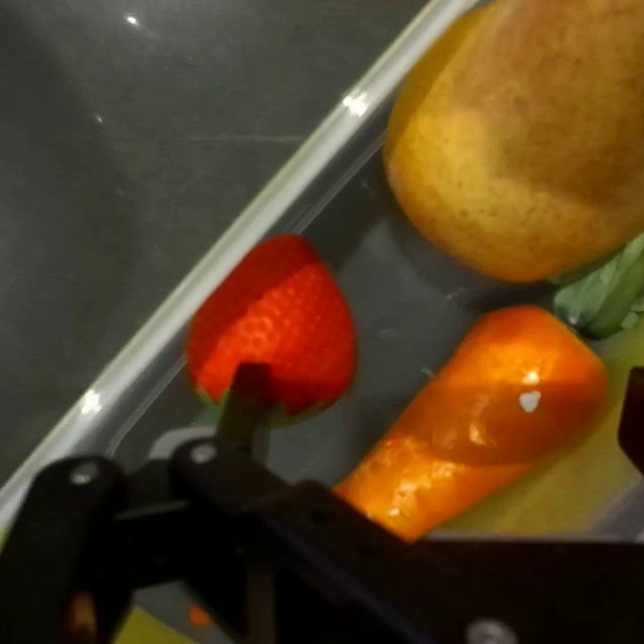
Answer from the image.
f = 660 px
How far apart are the red strawberry at (283, 314) and the orange carrot at (507, 394) in real space, point to point, in cm? Digits only.
Answer:
6.2
I need the width of the red strawberry at (283, 314). Measure in cm. Digits only.
Answer:
4.2
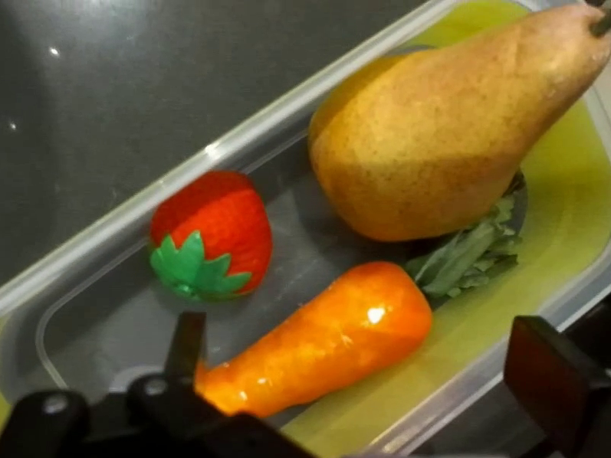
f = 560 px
How far apart are the green leafy tuft at (468, 256) and the pear at (440, 138) in real space, point to point, in cm? Digits only.
Answer:
7.3
I need the width of the pear at (440, 138). Measure in cm. Digits only.
Answer:
5.1
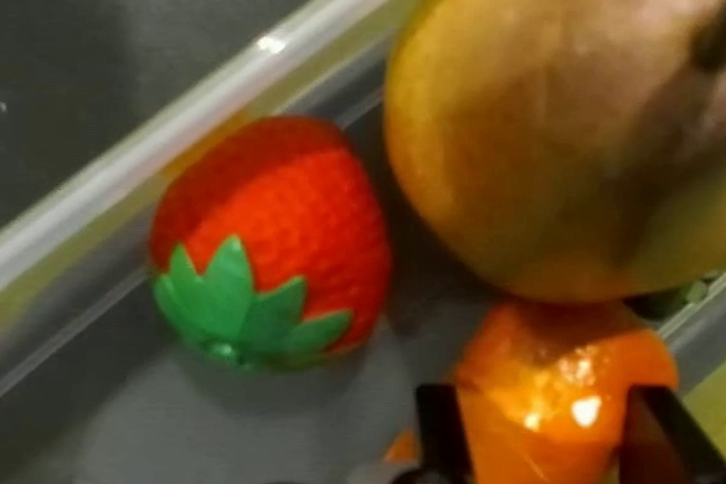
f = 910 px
How far apart are the red strawberry at (284, 228) and the pear at (572, 130) in real space, point to point, in cm? Digits only.
Answer:
4.9
